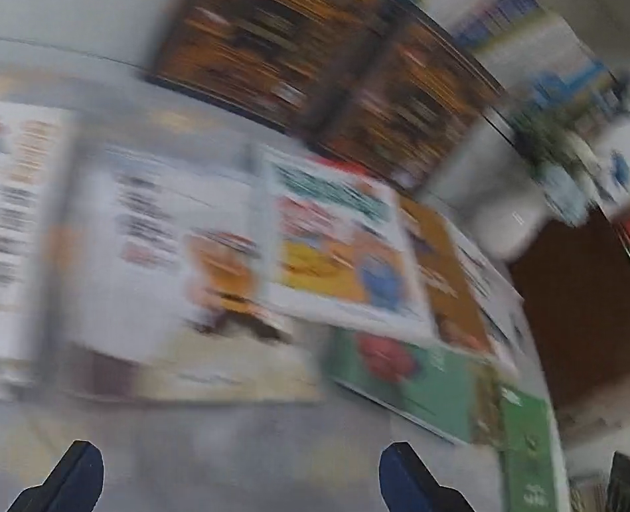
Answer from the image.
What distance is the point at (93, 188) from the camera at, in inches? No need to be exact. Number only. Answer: 10
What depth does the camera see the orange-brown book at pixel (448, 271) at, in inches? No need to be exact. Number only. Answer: 19
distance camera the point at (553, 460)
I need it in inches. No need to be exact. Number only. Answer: 18
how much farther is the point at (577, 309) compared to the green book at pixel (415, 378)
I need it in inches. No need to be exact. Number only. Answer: 11
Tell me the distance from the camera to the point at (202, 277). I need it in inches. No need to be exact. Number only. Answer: 11
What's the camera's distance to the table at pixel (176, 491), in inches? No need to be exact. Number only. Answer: 7
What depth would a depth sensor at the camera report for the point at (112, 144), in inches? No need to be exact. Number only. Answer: 12
